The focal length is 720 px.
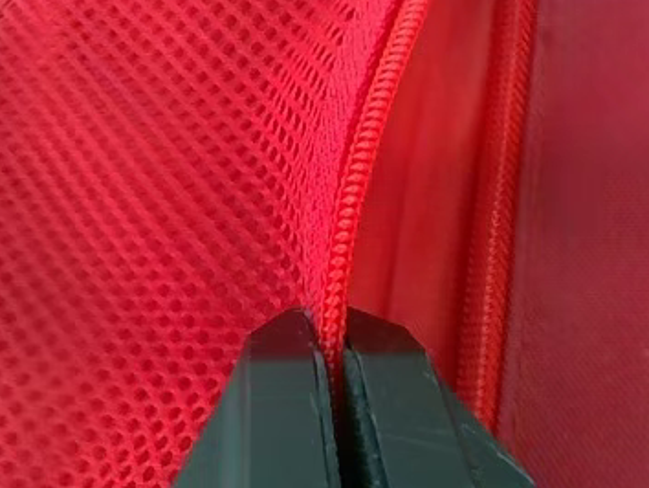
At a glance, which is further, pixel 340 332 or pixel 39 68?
pixel 39 68

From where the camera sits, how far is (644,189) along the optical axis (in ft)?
0.393

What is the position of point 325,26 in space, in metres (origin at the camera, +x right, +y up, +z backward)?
(0.000, 0.036, -0.121)

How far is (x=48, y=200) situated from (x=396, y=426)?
3.42 inches

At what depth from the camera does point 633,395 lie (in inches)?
4.23

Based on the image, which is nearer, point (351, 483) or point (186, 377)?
point (351, 483)

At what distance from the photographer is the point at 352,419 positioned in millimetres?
70

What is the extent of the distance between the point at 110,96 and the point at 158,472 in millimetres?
70

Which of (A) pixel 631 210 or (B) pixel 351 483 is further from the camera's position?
(A) pixel 631 210

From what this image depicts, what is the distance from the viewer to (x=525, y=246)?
0.381ft

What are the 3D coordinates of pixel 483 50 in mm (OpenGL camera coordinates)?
(27, 33, -129)

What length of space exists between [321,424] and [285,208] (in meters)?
0.050

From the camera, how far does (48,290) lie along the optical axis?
0.397 ft

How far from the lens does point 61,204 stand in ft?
0.414

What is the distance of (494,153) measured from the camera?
0.121 meters

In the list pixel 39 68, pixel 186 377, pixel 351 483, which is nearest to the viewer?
pixel 351 483

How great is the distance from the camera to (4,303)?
0.122 meters

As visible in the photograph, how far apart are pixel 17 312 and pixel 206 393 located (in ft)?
0.131

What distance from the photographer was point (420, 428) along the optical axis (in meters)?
0.067

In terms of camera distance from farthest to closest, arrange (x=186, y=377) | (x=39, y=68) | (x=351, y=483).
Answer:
(x=39, y=68)
(x=186, y=377)
(x=351, y=483)

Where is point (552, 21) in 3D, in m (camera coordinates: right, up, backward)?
(0.040, 0.039, -0.133)

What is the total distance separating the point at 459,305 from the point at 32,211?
0.251 feet
